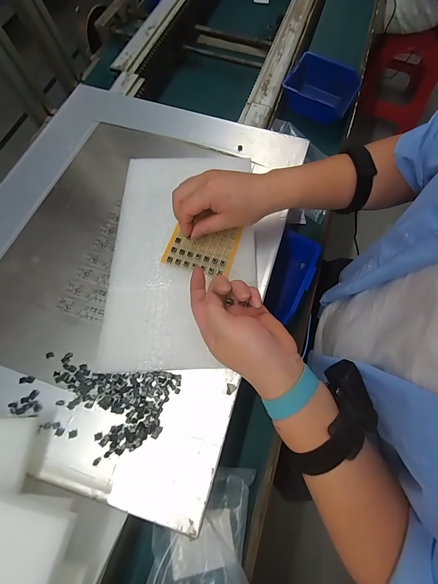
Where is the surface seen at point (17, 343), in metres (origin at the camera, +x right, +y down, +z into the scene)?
(-0.231, 0.052, 0.403)

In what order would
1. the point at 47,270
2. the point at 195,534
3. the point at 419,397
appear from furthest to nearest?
the point at 47,270 → the point at 195,534 → the point at 419,397

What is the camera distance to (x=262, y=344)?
0.294 metres

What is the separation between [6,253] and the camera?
0.433 m

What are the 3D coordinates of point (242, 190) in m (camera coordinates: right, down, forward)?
(0.027, -0.115, 0.323)

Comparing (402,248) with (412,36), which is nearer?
(402,248)

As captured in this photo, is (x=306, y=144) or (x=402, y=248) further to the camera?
(x=306, y=144)

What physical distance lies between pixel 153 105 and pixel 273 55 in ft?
0.902

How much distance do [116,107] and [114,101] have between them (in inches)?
0.76

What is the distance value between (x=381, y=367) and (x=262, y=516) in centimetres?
24.3

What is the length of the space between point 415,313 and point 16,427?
402 mm

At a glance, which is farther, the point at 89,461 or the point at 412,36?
the point at 412,36

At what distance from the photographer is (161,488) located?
35.4cm

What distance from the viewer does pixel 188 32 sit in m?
0.637

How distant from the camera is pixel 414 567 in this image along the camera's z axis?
0.852 feet

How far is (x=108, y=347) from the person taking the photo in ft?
1.269

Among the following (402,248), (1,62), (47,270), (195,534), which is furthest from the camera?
(1,62)

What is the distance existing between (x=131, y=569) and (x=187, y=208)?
0.432 m

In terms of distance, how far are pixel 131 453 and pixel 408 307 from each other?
12.48 inches

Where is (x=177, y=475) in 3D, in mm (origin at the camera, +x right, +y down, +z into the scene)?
(-38, 181, 357)

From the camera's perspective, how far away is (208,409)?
36.9cm

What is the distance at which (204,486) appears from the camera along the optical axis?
1.154ft

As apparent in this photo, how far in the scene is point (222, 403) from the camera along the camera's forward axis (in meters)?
0.368
